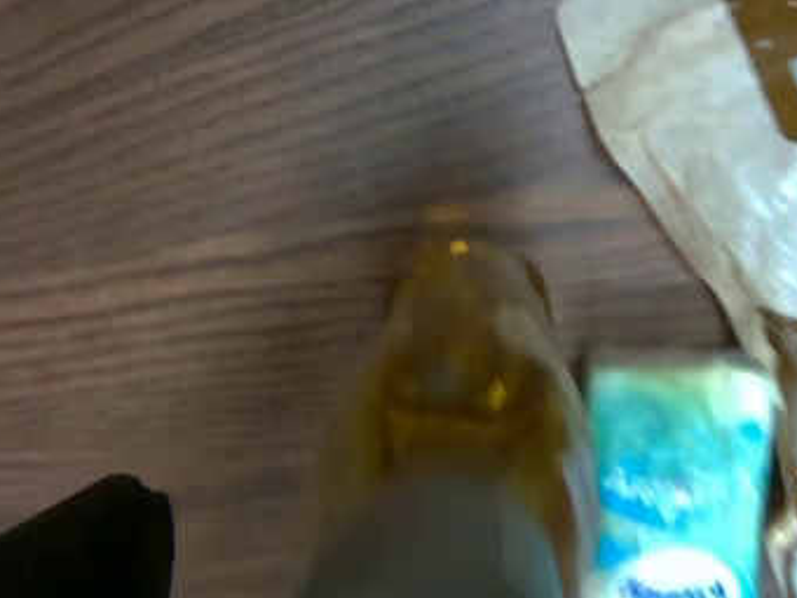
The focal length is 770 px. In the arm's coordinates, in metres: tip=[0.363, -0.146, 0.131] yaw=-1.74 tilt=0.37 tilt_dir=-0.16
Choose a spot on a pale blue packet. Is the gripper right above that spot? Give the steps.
Pale blue packet: at (683, 404)
Spot straight below the gripper: (486, 325)
Error right in the image ≈ 0.052 m
Error up in the image ≈ -0.015 m
Image right, in the arm's axes = (cos(yaw), sin(yaw)) = (cos(-1.74), sin(-1.74)) = (-0.168, -0.986)
Image up, in the arm's axes = (-sin(yaw), cos(yaw)) = (0.986, -0.168)
Move = error right · image right + error up · image up = 0.052 · (-0.168, -0.986) + (-0.015) · (0.986, -0.168) = (-0.024, -0.049) m
New position = tip + move = (0.363, -0.146) + (-0.024, -0.049) = (0.339, -0.195) m
Distance to move = √((-0.024)² + (-0.049)²) = 0.055 m
Lined up (within 0.02 m)? 0.055 ≥ 0.02, so no
